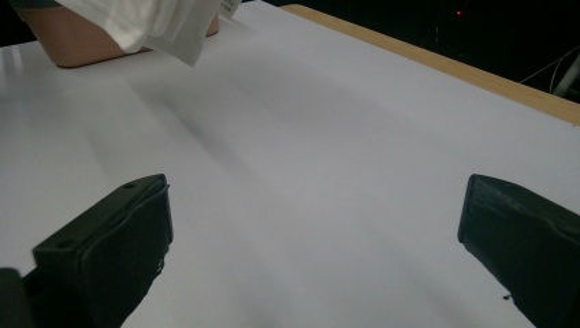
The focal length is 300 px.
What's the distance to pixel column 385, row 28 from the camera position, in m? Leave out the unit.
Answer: 1.514
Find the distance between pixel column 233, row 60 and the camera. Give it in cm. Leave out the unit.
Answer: 41.5
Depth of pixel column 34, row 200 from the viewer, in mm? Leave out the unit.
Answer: 221
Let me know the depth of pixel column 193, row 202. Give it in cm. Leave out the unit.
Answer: 22.0
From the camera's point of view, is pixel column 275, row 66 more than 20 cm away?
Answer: yes
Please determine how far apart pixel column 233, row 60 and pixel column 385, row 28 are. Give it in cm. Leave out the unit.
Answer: 135.4
